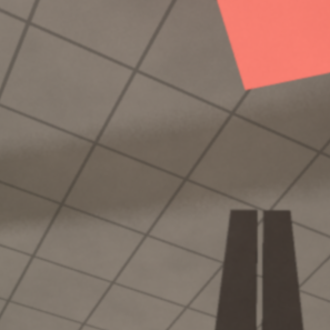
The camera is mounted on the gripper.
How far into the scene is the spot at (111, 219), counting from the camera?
38.5 centimeters
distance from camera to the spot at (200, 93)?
32.1 centimeters
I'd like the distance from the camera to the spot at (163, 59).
31.0 centimeters
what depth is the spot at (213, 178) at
35.7 centimeters
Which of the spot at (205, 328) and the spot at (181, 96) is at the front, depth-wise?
The spot at (181, 96)
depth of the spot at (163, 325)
45.1 centimeters
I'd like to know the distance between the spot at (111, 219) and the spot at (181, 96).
9.6 centimeters
